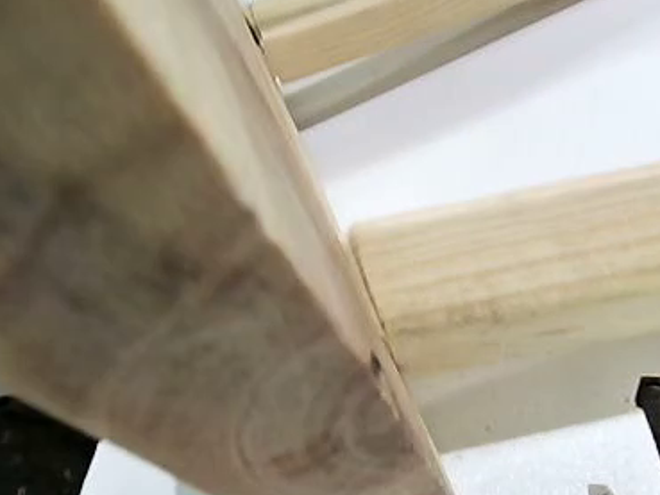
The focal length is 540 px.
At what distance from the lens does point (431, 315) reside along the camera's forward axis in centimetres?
10.0

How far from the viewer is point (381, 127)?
0.225 m

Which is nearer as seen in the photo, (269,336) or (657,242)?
(269,336)

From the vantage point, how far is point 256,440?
2.16 inches

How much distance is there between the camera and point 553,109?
0.204m

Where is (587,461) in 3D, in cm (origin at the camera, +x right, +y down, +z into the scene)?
(5.7, 4.7, 10.9)

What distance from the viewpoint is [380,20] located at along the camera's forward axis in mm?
234

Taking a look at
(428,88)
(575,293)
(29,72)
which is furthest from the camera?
(428,88)

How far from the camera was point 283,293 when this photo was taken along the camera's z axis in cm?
4.6

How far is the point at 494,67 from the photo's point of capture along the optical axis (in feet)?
0.773

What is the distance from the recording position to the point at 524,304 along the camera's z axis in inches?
3.88

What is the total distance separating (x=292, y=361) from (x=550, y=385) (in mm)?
96

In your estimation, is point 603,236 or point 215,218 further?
point 603,236

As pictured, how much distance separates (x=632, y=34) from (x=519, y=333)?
0.598 feet

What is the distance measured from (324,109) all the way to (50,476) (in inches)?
7.54

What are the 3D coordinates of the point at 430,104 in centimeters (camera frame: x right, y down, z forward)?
(4.1, -5.6, 22.8)

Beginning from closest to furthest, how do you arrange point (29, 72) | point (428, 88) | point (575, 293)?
1. point (29, 72)
2. point (575, 293)
3. point (428, 88)

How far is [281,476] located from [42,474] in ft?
0.135

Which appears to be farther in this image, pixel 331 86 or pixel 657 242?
pixel 331 86

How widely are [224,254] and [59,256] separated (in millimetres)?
11

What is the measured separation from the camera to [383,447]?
0.209 ft

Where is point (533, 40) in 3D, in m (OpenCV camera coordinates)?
(0.087, -0.086, 0.243)
